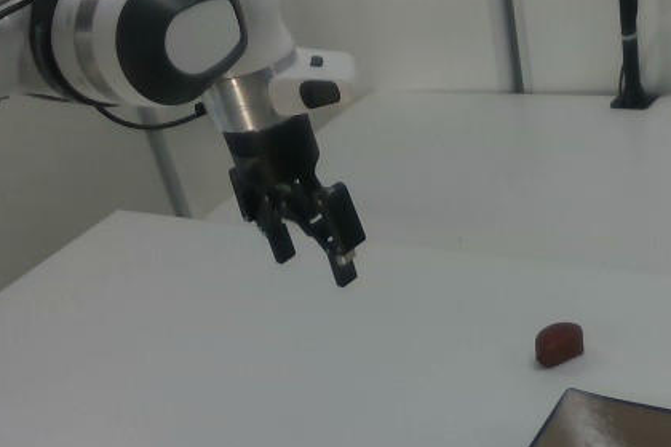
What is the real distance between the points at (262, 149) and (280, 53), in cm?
8.1
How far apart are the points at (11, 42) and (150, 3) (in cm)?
12.4
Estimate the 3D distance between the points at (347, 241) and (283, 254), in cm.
12.4
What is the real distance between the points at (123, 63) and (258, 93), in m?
0.130
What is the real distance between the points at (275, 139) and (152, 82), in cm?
14.4
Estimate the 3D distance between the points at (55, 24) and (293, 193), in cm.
23.9
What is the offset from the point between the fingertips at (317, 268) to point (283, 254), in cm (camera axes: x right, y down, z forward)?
-3.6, -1.5, 2.2
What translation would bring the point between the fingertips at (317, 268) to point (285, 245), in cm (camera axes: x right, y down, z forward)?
-3.4, -2.4, 2.1
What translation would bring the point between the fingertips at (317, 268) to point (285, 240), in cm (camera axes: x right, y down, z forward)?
-3.4, -2.9, 1.9
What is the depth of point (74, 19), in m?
0.691
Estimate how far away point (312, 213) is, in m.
0.868
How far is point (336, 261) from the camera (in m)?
0.877
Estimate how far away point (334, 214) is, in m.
0.833
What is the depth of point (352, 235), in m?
0.856
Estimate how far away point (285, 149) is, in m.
0.819
